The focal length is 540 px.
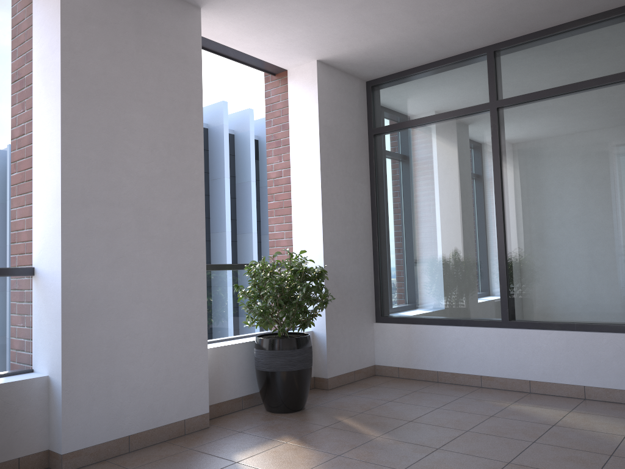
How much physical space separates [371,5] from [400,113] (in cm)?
148

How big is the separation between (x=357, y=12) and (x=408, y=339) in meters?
2.85

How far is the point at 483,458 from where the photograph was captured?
288cm

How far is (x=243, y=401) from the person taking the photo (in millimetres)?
4083

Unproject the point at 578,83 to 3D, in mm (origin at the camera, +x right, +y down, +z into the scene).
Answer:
(2052, -1161, 4178)

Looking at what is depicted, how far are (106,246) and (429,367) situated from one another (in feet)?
9.99

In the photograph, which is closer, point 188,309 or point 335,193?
point 188,309

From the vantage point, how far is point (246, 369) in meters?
4.13

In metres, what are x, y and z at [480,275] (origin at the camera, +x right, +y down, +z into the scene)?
(1.44, 0.35, 4.66)

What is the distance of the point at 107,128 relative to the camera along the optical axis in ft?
10.5

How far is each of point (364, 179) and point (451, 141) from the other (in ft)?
3.01

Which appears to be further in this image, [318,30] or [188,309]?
[318,30]

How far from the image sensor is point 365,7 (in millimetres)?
3881

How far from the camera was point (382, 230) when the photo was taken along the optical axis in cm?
529

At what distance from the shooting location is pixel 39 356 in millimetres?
3064

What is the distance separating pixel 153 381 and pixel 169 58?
6.84 ft

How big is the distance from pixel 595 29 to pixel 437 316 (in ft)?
8.65

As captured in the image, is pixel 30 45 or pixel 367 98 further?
pixel 367 98

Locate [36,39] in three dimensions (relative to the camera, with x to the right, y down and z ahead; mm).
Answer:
(-1634, -1153, 3209)

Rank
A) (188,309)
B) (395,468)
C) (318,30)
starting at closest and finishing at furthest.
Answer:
(395,468), (188,309), (318,30)

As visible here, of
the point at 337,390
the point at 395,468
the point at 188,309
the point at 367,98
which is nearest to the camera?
the point at 395,468

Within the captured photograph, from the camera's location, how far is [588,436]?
125 inches

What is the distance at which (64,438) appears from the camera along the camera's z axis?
2887 mm
